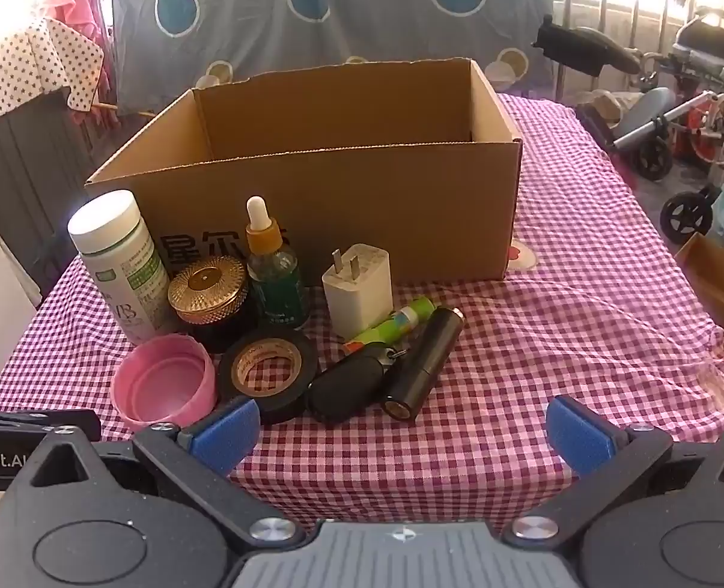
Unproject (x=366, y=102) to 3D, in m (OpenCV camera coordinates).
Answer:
(0.001, -0.190, 0.419)

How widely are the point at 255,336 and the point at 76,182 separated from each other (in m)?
1.273

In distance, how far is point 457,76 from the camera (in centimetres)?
39.1

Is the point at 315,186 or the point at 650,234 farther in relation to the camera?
the point at 650,234

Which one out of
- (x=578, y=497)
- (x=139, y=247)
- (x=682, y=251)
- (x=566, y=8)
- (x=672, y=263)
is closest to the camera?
(x=578, y=497)

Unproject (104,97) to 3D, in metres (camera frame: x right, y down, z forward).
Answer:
(-1.094, -0.808, 1.532)

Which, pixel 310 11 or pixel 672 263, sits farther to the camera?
pixel 310 11

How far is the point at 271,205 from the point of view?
272 mm

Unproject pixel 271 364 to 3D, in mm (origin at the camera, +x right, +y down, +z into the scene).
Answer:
(-54, 42, 261)

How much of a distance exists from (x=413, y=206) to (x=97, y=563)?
24.9 centimetres

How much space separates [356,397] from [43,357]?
26.1cm

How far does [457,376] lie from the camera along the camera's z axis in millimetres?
250

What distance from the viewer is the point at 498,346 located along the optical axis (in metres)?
0.262

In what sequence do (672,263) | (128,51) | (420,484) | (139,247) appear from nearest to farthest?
(420,484) → (139,247) → (672,263) → (128,51)

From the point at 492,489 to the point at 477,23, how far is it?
61.04 inches

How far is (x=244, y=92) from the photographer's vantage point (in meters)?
0.420

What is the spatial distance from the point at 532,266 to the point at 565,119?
0.315 meters

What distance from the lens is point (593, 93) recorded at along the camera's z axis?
51.79 inches

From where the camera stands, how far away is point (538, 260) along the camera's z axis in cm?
31.8

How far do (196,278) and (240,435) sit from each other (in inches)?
7.28

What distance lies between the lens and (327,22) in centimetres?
135.8

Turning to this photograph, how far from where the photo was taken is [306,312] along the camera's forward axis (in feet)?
0.942

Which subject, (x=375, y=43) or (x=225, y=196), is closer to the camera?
(x=225, y=196)
